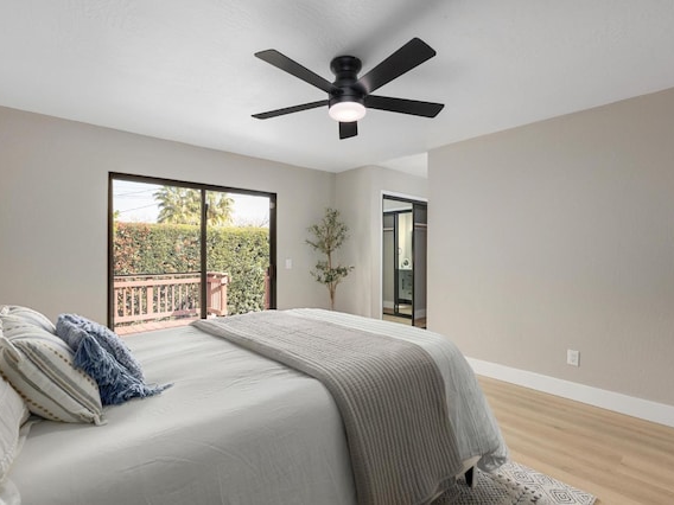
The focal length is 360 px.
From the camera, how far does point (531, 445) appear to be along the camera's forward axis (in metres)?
2.32

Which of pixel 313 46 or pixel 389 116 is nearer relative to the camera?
pixel 313 46

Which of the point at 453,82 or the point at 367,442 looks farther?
the point at 453,82

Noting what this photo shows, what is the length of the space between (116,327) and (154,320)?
347 mm

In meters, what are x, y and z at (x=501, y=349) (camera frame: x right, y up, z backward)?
(1.63, -0.96, -3.50)

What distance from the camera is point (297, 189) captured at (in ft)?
16.2

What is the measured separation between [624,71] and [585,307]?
180cm

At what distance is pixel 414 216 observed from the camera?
5.66 m

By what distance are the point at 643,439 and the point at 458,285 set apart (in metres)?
1.90

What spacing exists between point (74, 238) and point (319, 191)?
9.74ft

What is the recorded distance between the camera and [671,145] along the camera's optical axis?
101 inches

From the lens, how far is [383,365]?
1588 mm

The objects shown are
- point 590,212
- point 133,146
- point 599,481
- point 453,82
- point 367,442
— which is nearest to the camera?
point 367,442

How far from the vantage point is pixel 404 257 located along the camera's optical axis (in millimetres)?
6161

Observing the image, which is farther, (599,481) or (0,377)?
(599,481)

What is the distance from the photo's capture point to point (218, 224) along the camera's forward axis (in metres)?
4.30

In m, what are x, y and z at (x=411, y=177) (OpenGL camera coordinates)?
(1.20, 1.21, -5.70)

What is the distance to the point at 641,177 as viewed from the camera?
268 cm

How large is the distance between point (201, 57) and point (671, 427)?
13.5 ft

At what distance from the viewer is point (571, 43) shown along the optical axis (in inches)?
78.0

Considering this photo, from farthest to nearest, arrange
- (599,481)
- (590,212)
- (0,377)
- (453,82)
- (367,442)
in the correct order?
(590,212), (453,82), (599,481), (367,442), (0,377)

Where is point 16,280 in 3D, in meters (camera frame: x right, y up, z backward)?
(-2.68, -0.23, -3.04)

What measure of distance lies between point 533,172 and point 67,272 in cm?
435
